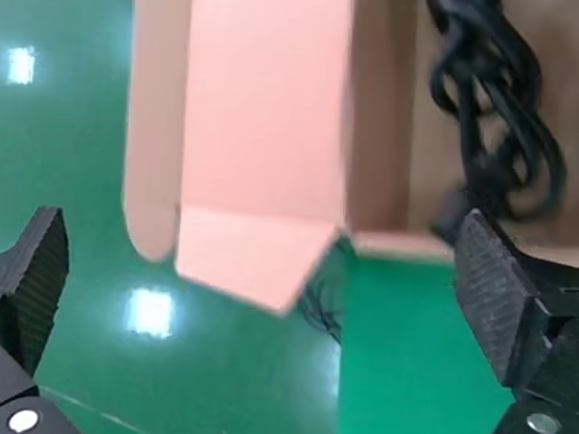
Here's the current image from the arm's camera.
<question>Along the viewing direction, how far away is pixel [74, 326]?</question>
<answer>Around 134.9 cm</answer>
<question>How far away from the viewer does pixel [232, 57] sit?</question>
<answer>Around 37.8 cm</answer>
<question>Figure out whether pixel [353, 59] or pixel [230, 118] is nearer the camera.</question>
<answer>Pixel [353, 59]</answer>
